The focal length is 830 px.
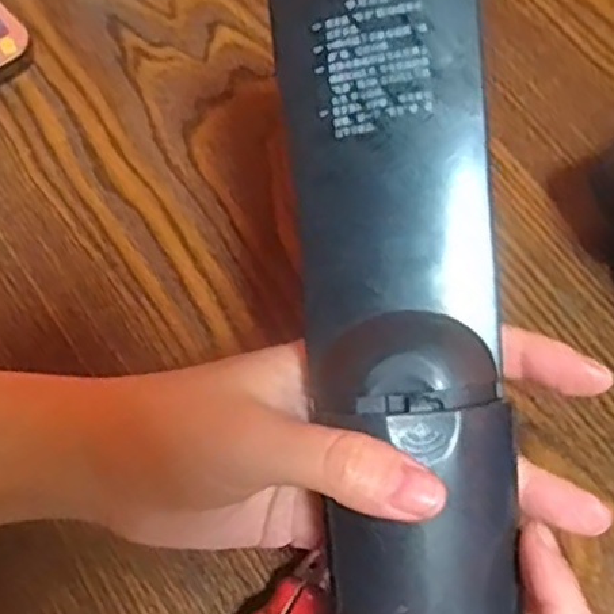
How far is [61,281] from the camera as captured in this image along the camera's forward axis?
32.3 cm

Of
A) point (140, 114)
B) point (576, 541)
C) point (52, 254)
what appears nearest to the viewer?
point (576, 541)

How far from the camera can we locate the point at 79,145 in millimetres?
358

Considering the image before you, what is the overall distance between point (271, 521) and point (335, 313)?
0.071 m

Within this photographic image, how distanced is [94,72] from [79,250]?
9.3 cm

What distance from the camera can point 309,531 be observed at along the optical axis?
0.250 meters

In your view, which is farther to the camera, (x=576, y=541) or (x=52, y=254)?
(x=52, y=254)

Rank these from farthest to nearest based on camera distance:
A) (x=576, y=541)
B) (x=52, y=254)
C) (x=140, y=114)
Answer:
(x=140, y=114)
(x=52, y=254)
(x=576, y=541)

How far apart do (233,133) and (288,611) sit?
0.205 metres

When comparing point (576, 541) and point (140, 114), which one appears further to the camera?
point (140, 114)

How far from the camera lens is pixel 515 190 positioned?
371 mm

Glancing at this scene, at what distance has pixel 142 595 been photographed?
267 mm

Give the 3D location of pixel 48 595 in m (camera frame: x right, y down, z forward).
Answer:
(-0.087, 0.096, 0.261)

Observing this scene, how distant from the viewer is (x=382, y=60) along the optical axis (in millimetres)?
218

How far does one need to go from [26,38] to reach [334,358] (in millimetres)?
234

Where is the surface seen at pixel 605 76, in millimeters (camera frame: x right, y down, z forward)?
(130, -98, 410)

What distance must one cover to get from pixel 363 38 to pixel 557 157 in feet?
0.623

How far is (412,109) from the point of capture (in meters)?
0.217

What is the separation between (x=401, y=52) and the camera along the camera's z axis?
8.56 inches

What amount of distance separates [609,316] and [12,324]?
0.763 ft

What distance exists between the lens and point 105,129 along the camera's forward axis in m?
0.364

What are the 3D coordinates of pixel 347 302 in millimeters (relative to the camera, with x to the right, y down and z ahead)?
(10, 0, 224)
